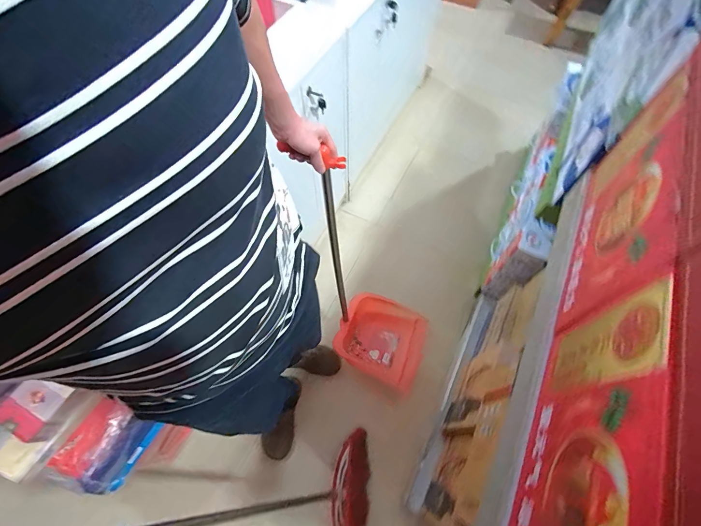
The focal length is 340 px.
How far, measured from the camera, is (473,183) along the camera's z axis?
190.7 centimetres

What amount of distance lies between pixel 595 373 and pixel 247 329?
16.17 inches

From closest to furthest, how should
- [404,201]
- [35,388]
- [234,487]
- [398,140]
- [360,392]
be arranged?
1. [35,388]
2. [234,487]
3. [360,392]
4. [404,201]
5. [398,140]

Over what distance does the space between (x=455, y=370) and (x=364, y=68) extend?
2.116 meters

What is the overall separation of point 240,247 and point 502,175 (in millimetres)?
1899

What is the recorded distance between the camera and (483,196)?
1794mm

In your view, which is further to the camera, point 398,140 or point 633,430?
point 398,140

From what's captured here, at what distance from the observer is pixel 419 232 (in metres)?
1.809

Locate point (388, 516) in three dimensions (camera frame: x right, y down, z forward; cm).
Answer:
(12.9, 84.9, 112.9)

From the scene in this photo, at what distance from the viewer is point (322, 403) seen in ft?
4.553

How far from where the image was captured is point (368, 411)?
1.369 meters

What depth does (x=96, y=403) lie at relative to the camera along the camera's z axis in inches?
29.54

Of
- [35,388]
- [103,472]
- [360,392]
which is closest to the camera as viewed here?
[35,388]

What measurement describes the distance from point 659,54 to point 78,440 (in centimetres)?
147.6

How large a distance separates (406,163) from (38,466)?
2117 mm

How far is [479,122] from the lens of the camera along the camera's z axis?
2206 millimetres

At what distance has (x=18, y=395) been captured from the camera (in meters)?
0.673

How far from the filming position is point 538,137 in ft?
5.703

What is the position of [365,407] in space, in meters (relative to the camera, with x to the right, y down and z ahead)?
(0.064, 0.593, 1.378)

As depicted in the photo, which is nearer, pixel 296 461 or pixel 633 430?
pixel 633 430

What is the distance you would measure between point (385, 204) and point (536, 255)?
1098 mm

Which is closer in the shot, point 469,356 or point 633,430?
point 633,430

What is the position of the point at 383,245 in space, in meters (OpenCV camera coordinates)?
(0.178, -0.093, 1.792)
